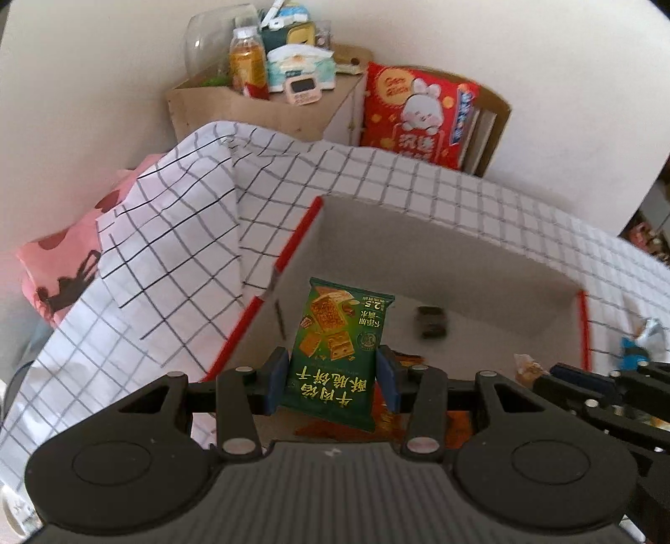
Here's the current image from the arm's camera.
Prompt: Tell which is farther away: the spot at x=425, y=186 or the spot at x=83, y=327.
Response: That's the spot at x=425, y=186.

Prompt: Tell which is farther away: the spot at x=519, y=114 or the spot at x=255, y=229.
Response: That's the spot at x=519, y=114.

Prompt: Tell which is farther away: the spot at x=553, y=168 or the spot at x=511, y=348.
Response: That's the spot at x=553, y=168.

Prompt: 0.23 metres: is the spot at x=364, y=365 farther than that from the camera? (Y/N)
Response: N

